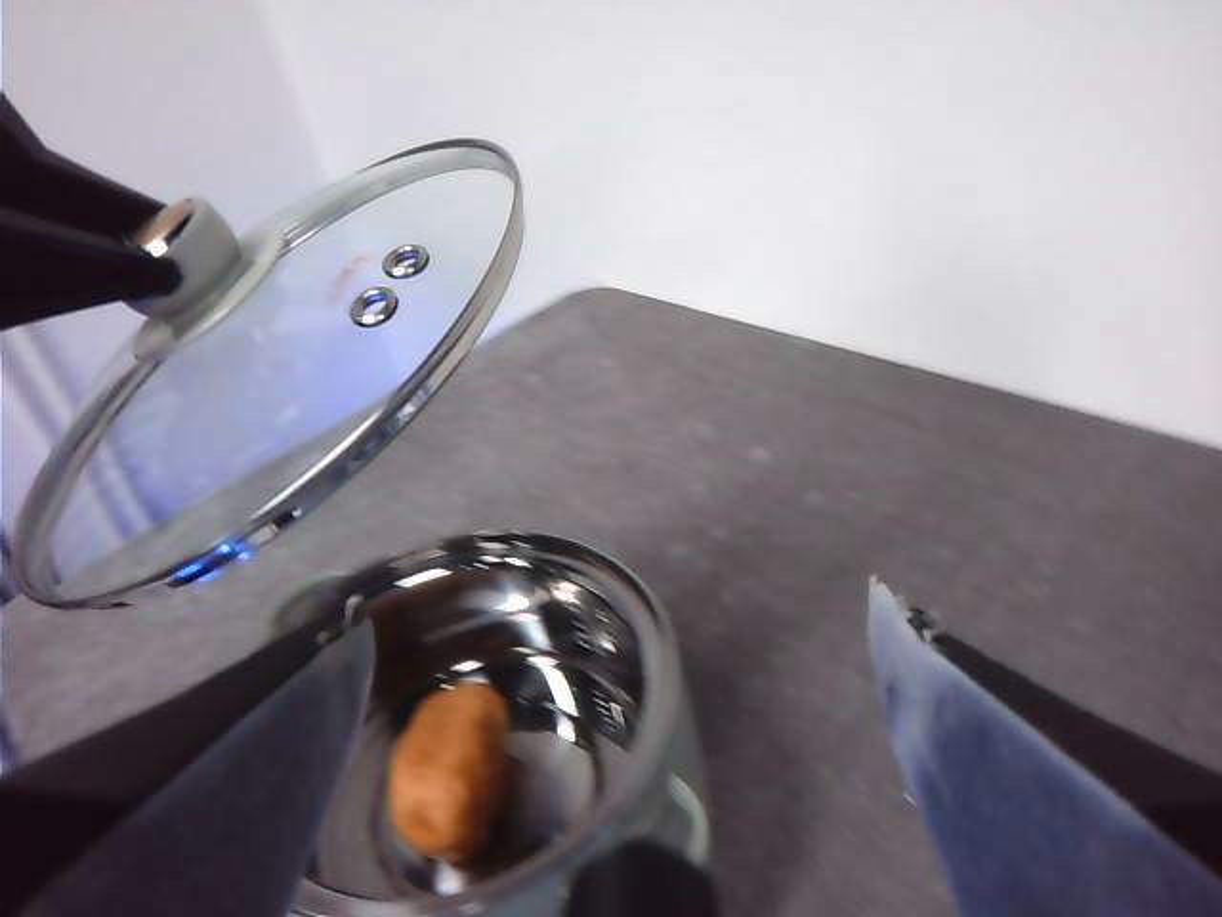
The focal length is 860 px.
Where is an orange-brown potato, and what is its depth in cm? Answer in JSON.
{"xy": [449, 767], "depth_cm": 43.7}
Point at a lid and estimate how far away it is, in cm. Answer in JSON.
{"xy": [289, 365], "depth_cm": 28.1}
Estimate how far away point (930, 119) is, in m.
0.731
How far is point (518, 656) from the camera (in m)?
0.530
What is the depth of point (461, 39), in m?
1.081
